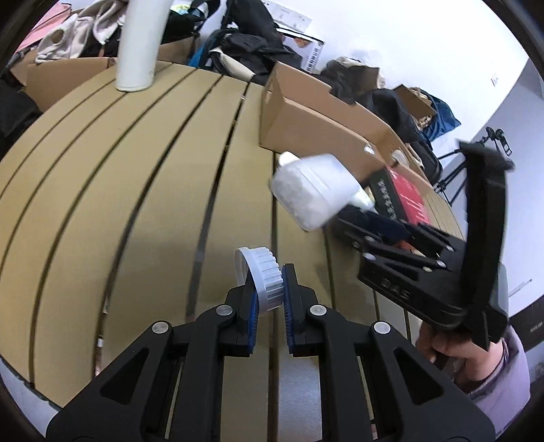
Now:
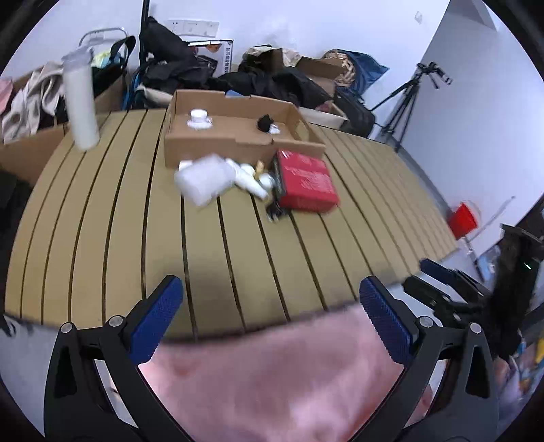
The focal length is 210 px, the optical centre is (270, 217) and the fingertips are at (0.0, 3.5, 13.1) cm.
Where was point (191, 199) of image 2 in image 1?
[293, 209]
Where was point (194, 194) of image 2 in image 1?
[304, 204]
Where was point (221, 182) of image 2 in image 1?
[343, 200]
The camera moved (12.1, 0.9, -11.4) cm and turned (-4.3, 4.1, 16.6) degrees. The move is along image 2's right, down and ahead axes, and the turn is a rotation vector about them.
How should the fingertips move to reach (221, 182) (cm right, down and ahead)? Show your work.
In image 1: (343, 200)
Lens distortion: small
Without the rotation = (343, 200) rotated by (4.3, -4.1, -16.6) degrees = (318, 167)
Disparity in x = 318 - 221 = 97 px
Pixels from centre = 318 - 270 = 48 px
Depth = (focal length · move right - pixels from centre · move ahead) / disparity = (210 · 12.1 - 48 · (-11.4)) / 97 = (2541 - (-547.2)) / 97 = 3088.2 / 97 = 31.8 cm
Right of the camera ≈ -7.6 cm
Down from the camera ≈ -5.5 cm
Offset = (right, down, depth) - fingertips = (-7.6, -5.5, 31.8) - (0.0, 3.5, 13.1) = (-7.6, -9.0, 18.7) cm
Would closing now pinch that exact spot? no
